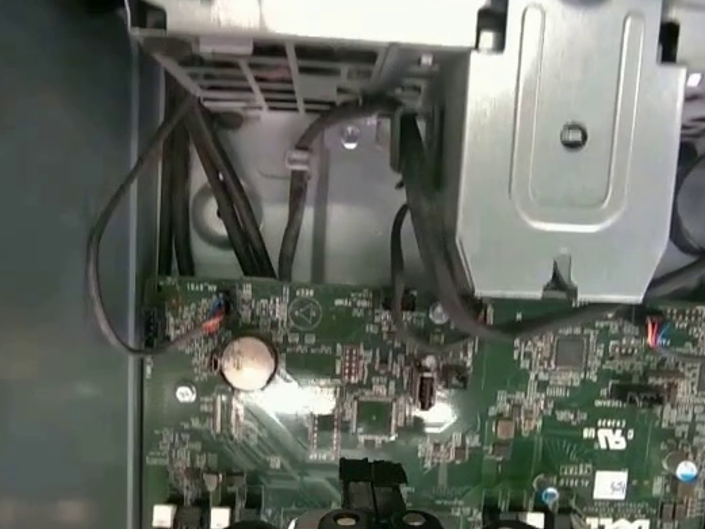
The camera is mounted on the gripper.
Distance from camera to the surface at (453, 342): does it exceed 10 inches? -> no
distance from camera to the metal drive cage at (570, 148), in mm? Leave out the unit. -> 120
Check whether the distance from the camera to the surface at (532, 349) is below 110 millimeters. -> no
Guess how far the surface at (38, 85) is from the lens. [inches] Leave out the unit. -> 5.0
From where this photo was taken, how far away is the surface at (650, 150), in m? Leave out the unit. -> 0.121
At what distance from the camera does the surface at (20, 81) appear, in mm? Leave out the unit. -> 121
